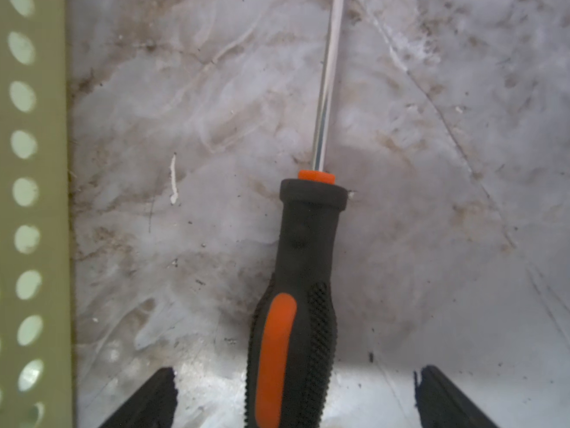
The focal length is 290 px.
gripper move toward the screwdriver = left 3 millimeters / up 10 millimeters / forward 2 millimeters
